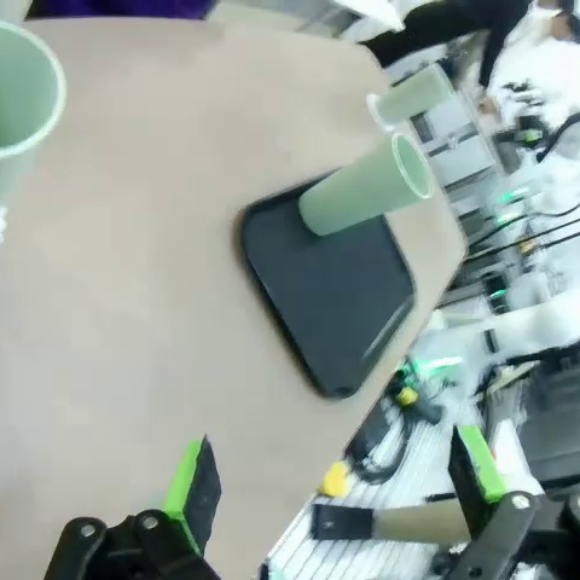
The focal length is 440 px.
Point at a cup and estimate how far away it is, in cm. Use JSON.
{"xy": [388, 180], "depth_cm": 47.9}
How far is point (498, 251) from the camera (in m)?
2.594
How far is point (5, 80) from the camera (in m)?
0.173
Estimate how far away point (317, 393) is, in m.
0.502
